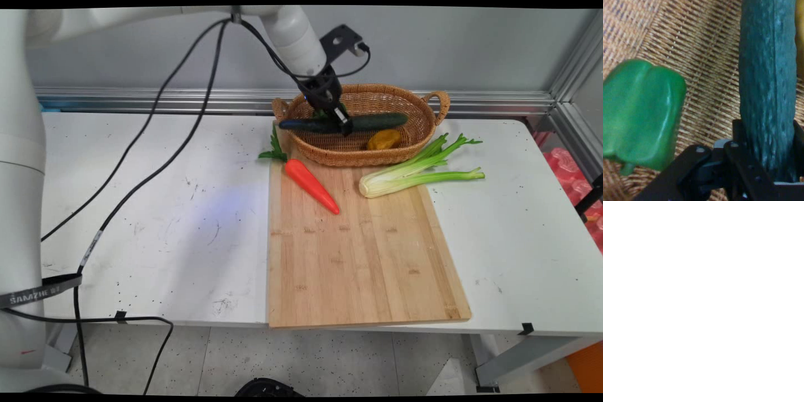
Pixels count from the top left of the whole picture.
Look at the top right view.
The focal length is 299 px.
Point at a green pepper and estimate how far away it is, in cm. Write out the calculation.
Pixel: (635, 114)
Edge pixels: (621, 173), (649, 62)
Apparent size = sqrt((649 - 621)^2 + (173 - 62)^2) = 114 px
True size: about 8.5 cm
Depth = focal length * true size / apparent size = 299 * 8.5 / 114 = 22.3 cm
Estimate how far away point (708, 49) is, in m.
0.279
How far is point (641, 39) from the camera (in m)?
0.277
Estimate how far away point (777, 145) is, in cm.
14.4
